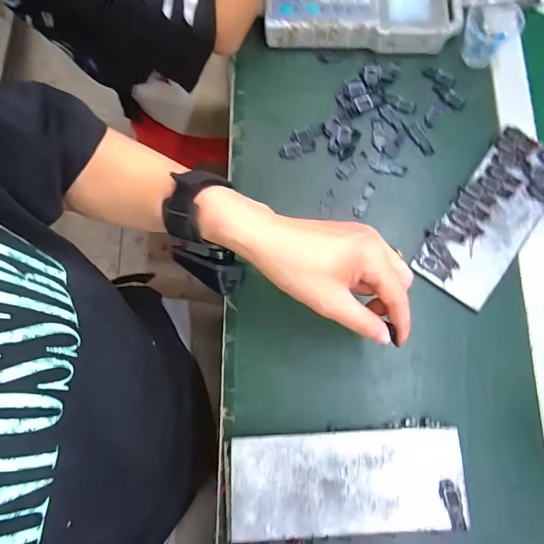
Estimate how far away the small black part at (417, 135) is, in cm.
38.9
